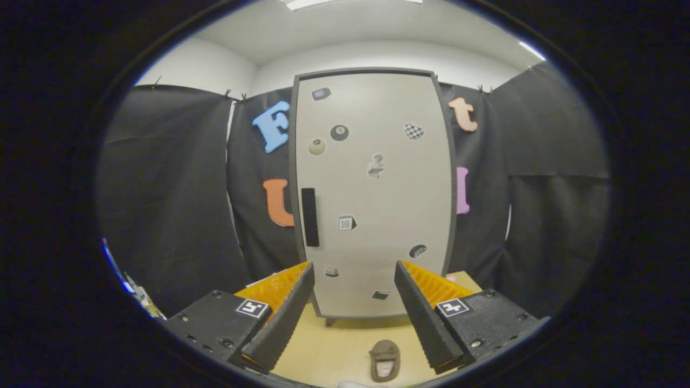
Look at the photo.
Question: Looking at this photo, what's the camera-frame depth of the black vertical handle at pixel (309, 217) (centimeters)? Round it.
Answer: It's roughly 39 cm from the lens.

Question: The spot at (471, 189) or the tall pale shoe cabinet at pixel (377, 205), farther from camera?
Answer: The more distant is the spot at (471, 189).

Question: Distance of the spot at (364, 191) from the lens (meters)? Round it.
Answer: The depth is 0.38 m.

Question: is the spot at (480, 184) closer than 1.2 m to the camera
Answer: Yep.

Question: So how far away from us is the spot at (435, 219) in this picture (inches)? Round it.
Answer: Its depth is about 15 in.

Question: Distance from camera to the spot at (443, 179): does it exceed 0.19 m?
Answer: Yep.

